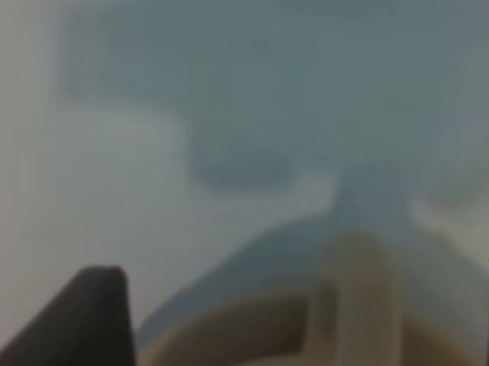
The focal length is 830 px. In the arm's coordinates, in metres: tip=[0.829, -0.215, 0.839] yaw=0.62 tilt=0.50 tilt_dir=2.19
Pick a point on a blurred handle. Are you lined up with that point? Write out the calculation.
Blurred handle: pixel (361, 298)
Spot straight below the gripper: (273, 243)
Offset right in the image ≈ 0.021 m
Offset up in the image ≈ -0.012 m
Image right, in the arm's axes = (cos(yaw), sin(yaw)) = (cos(0.62), sin(0.62)) = (0.814, 0.581)
Image up, in the arm's axes = (-sin(yaw), cos(yaw)) = (-0.581, 0.814)
Move = offset right * image right + offset up * image up = 0.021 * (0.814, 0.581) + (-0.012) * (-0.581, 0.814) = (0.024, 0.002) m
Target = tip + move = (0.829, -0.215) + (0.024, 0.002) = (0.853, -0.213) m
Distance to move = sqrt(0.024^2 + 0.002^2) = 0.024 m
Lined up (within 0.02 m)? 0.024 >= 0.02, so no
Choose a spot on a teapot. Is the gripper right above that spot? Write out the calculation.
Teapot: pixel (232, 359)
Spot straight below the gripper: (273, 243)
Offset right in the image ≈ -0.011 m
Offset up in the image ≈ -0.027 m
Image right, in the arm's axes = (cos(yaw), sin(yaw)) = (cos(0.62), sin(0.62)) = (0.814, 0.581)
Image up, in the arm's axes = (-sin(yaw), cos(yaw)) = (-0.581, 0.814)
Move = offset right * image right + offset up * image up = -0.011 * (0.814, 0.581) + (-0.027) * (-0.581, 0.814) = (0.007, -0.028) m
Target = tip + move = (0.829, -0.215) + (0.007, -0.028) = (0.836, -0.243) m
Distance to move = sqrt(0.007^2 + (-0.028)^2) = 0.029 m
Lined up (within 0.02 m)? 0.029 >= 0.02, so no
